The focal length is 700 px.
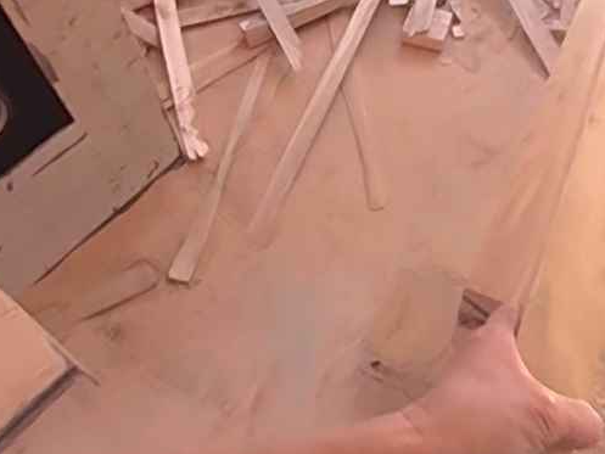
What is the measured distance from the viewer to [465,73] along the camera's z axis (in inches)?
72.22

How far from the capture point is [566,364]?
1.346ft

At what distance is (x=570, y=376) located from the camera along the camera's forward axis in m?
0.406

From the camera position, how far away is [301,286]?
1.595 meters

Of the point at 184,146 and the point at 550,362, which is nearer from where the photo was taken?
the point at 550,362

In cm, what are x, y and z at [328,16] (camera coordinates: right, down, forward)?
(7.9, -58.4, 193.8)

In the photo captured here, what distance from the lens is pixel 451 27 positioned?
1.878m

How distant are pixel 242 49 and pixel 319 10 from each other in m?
0.238

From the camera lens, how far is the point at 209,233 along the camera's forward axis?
170.5 cm

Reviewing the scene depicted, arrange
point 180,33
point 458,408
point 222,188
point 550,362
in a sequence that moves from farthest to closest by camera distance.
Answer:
point 180,33, point 222,188, point 550,362, point 458,408

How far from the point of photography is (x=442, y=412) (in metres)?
0.373

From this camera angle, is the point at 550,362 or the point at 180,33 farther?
the point at 180,33

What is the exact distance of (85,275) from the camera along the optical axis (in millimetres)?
1691

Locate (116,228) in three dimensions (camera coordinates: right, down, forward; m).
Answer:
(-0.422, 0.001, 1.711)

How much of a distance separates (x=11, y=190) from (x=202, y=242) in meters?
0.426

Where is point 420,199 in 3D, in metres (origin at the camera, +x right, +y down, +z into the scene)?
(0.289, -0.068, 1.656)

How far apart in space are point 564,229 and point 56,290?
4.663 ft

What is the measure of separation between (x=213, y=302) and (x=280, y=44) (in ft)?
2.445

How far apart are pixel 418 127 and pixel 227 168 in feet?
1.627

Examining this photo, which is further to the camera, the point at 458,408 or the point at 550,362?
the point at 550,362

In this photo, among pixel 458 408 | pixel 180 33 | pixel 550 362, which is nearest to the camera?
pixel 458 408

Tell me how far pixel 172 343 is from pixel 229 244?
258 mm

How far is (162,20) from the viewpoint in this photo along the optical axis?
2.000 m
